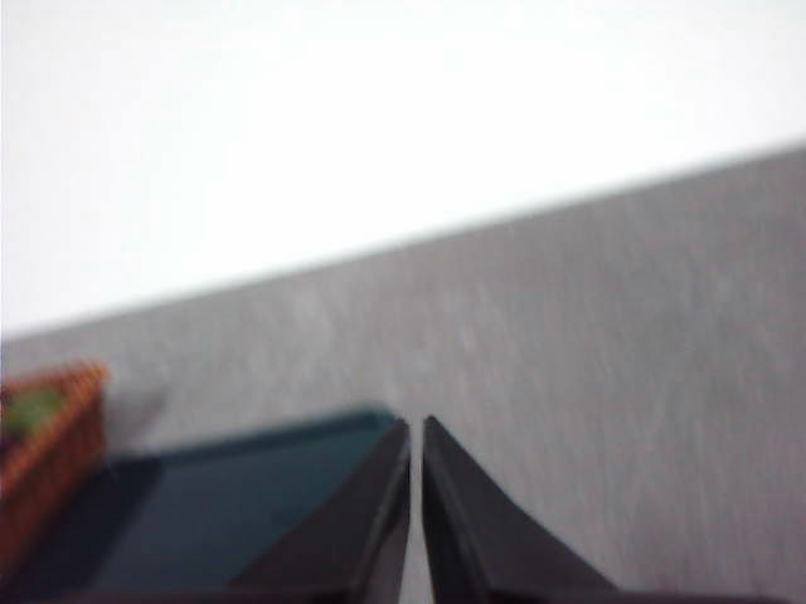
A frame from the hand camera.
the tray at (228, 505) separation from fingertips:
309 millimeters
